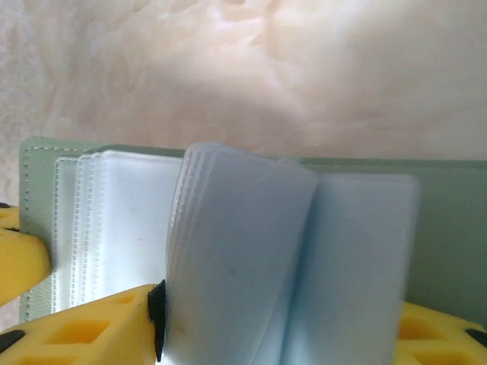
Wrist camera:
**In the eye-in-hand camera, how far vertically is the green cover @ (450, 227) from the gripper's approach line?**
3 centimeters up.

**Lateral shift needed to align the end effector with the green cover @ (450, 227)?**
5 centimeters right.

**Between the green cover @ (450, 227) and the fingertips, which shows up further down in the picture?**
The fingertips.

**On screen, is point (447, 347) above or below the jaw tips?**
Below.

